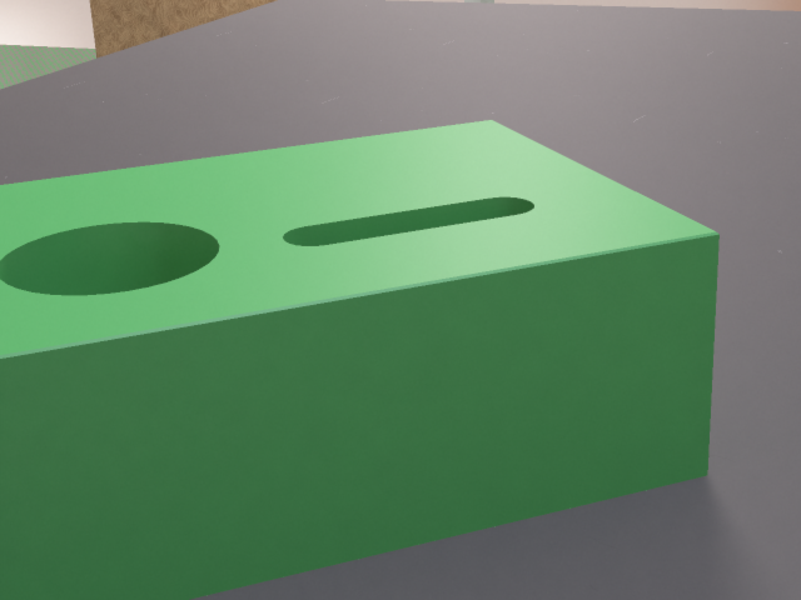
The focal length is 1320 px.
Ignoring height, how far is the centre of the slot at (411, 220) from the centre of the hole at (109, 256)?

roughly 0.067 m

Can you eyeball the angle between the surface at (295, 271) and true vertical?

roughly 90 deg

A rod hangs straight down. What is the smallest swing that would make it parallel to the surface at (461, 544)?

roughly 90 deg

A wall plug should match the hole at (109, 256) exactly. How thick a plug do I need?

roughly 0.047 m

